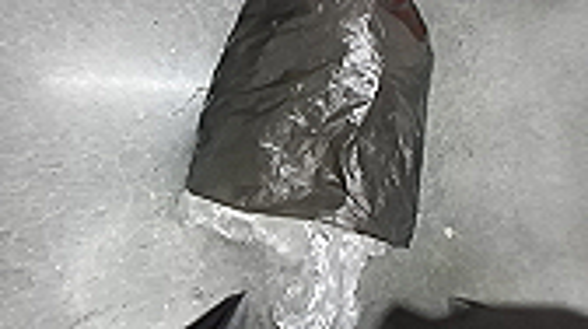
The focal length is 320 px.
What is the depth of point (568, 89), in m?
0.87
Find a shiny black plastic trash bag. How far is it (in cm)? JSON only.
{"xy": [309, 152], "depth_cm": 30.7}
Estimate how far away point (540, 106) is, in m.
0.82
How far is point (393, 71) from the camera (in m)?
0.33
